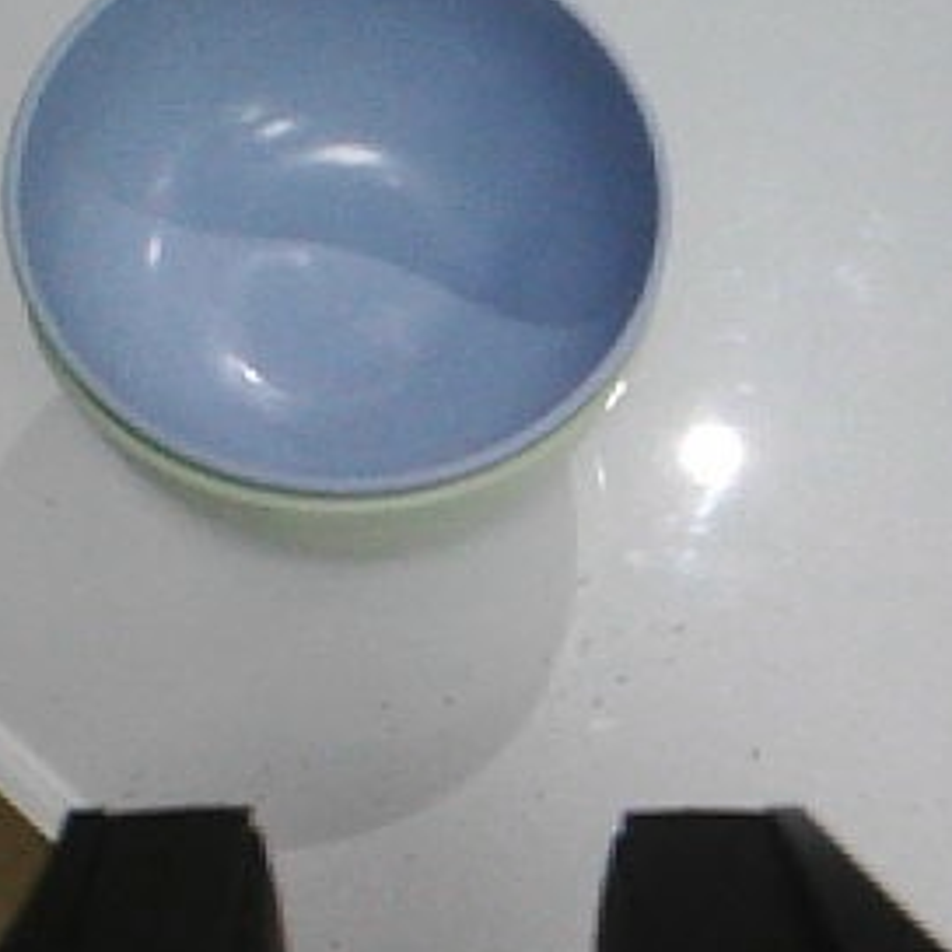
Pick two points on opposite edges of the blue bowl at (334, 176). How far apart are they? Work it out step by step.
Real span ≈ 13.3 cm
Edge pixels: (5, 208), (659, 208)
Apparent span = 659 - 5 = 654 px
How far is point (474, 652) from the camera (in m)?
0.377
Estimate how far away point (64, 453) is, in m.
0.402
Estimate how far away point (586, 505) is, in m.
0.395
